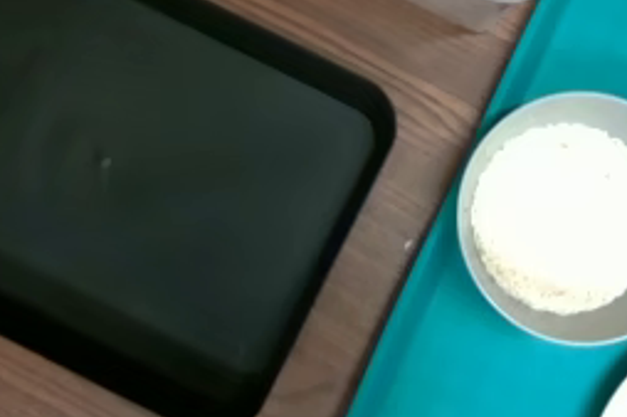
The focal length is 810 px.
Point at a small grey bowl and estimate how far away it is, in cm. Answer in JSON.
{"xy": [586, 107], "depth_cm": 39.6}
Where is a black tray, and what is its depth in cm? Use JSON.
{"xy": [60, 144], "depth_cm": 41.9}
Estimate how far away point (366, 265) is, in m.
0.422
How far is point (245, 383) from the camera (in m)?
0.412
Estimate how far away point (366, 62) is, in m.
0.432
